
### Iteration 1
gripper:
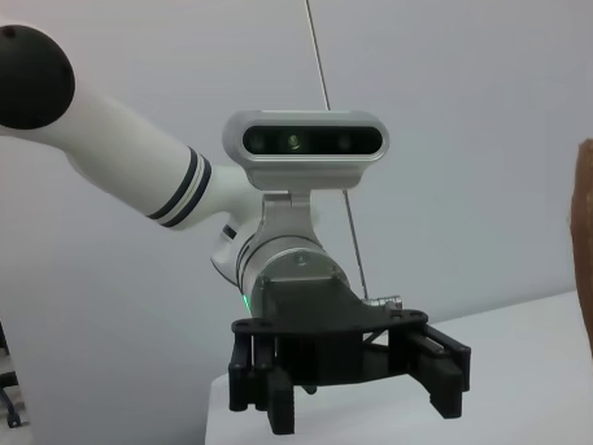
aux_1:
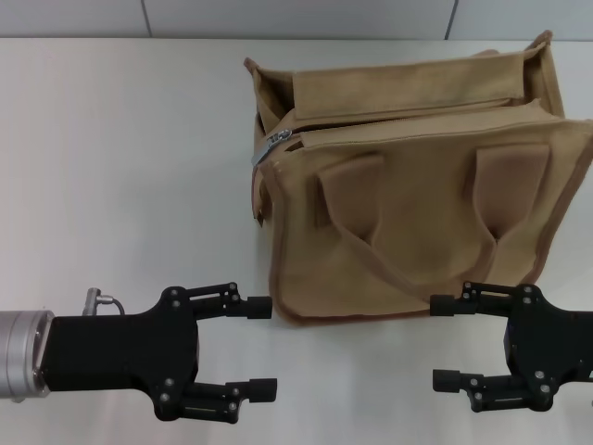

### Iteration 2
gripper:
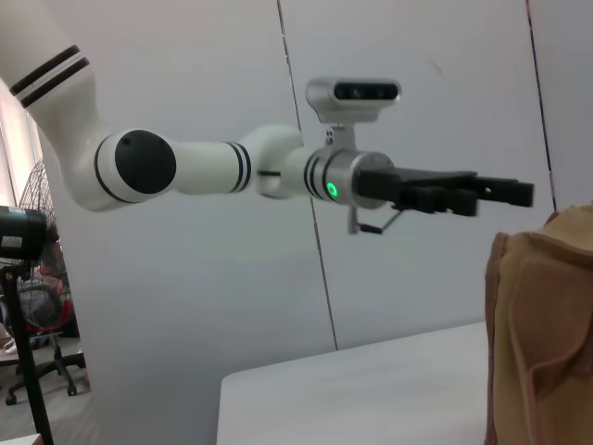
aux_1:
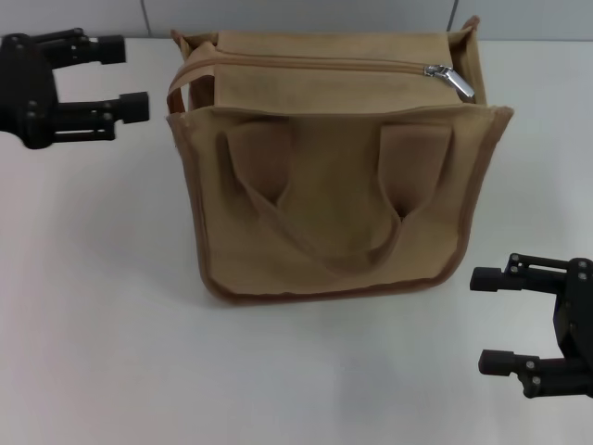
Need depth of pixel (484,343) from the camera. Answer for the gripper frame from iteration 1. roughly 76.5 centimeters
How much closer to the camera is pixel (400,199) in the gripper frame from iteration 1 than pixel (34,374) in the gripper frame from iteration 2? 67.4 centimeters
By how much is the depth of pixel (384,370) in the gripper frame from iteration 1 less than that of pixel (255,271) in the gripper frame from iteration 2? 51.4 centimeters
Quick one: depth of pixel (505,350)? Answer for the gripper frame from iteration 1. roughly 73.0 centimeters
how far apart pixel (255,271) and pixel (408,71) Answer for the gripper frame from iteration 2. roughly 40.3 centimeters
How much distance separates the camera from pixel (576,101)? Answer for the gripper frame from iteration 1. roughly 87.8 centimeters
